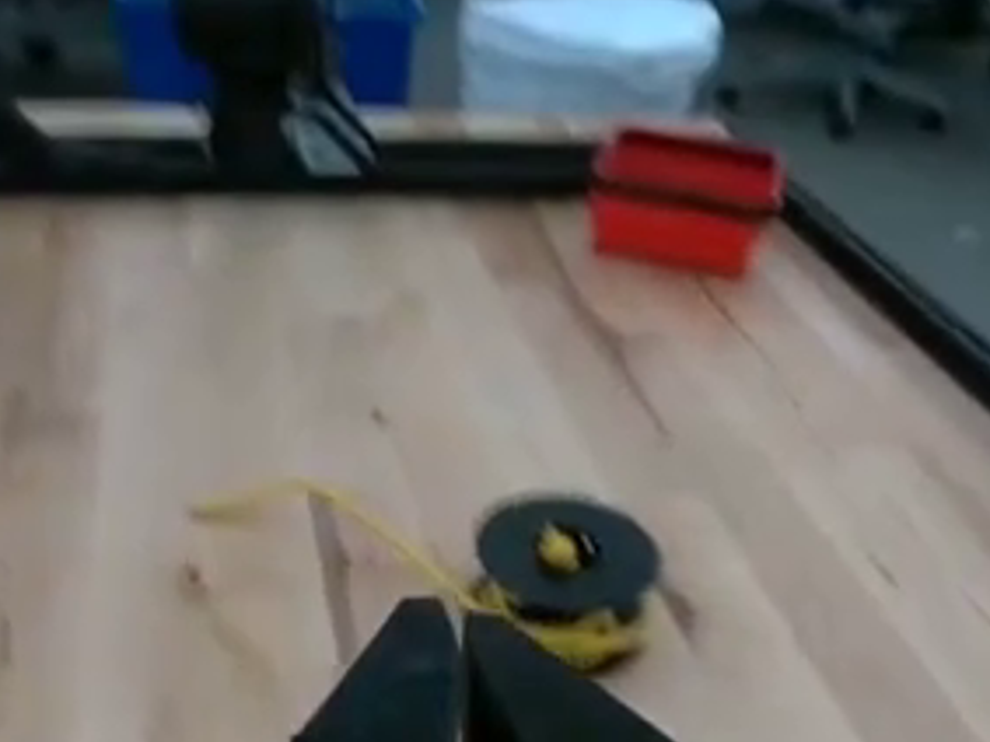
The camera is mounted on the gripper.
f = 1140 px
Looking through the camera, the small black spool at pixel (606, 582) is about 39.8 cm away.
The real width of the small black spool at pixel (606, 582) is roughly 6.5 cm.
